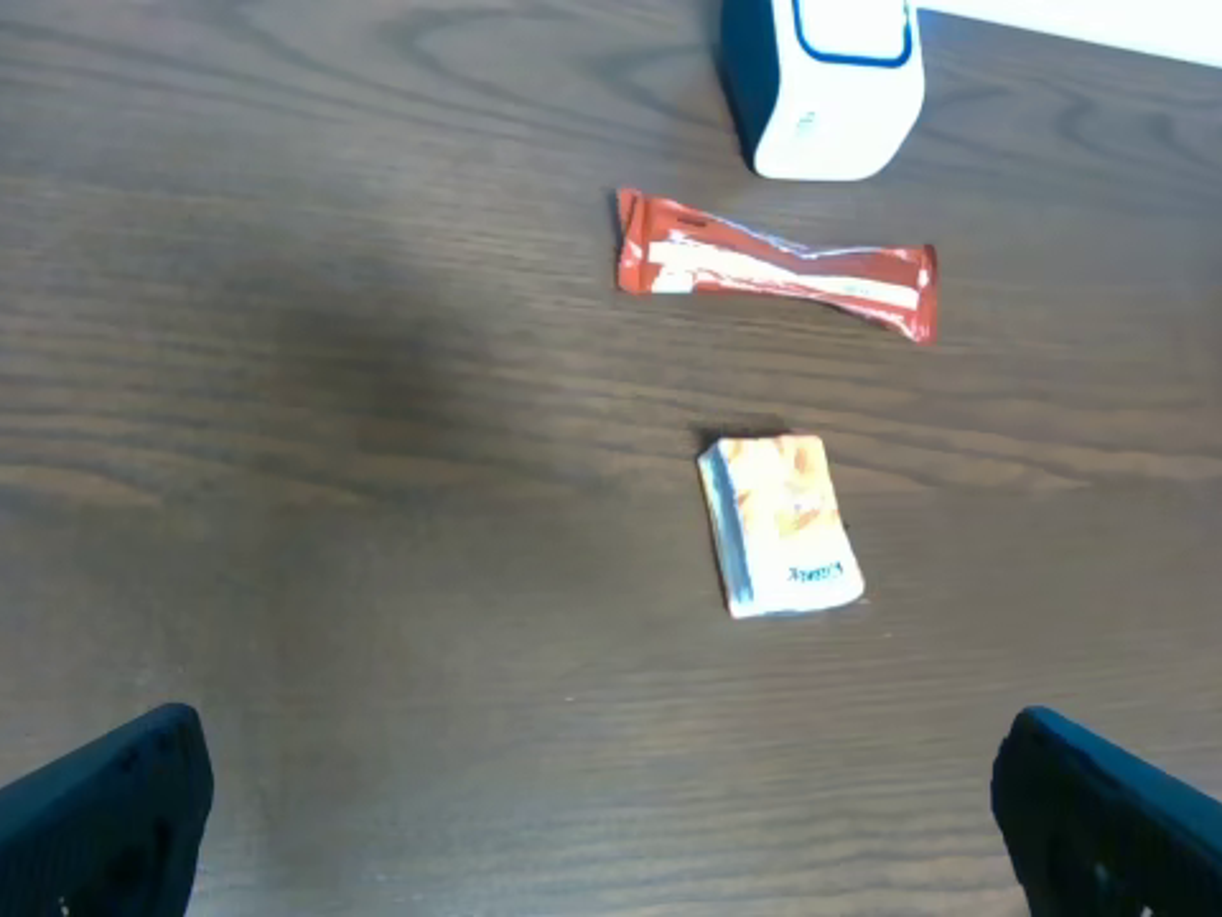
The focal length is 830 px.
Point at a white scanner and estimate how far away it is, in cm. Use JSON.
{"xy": [818, 54], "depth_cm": 40.3}
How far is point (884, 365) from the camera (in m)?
0.43
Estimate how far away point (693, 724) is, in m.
0.33
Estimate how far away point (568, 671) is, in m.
0.32
